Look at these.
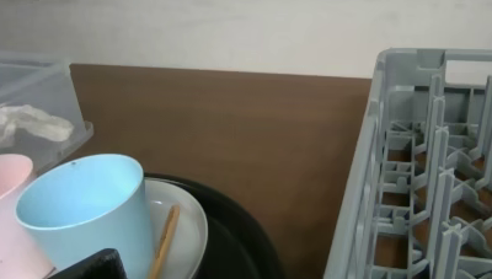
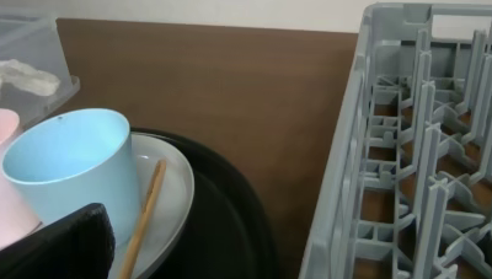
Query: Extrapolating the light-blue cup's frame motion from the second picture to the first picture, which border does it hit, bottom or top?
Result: bottom
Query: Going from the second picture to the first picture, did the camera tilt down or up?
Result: up
